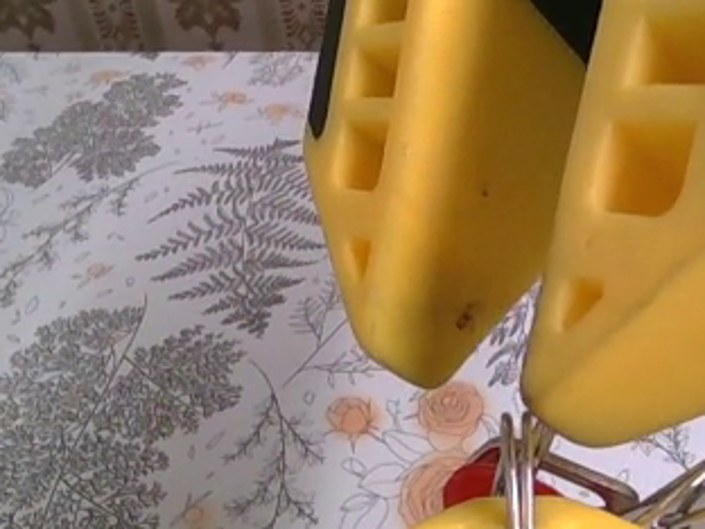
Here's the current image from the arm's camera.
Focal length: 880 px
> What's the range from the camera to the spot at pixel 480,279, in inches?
4.8 inches
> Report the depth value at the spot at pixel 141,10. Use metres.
0.671 metres
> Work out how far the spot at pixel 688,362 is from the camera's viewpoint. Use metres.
0.086 metres
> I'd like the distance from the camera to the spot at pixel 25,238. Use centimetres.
47.7 centimetres
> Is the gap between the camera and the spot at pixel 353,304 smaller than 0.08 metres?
no
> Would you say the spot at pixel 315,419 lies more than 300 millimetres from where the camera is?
yes
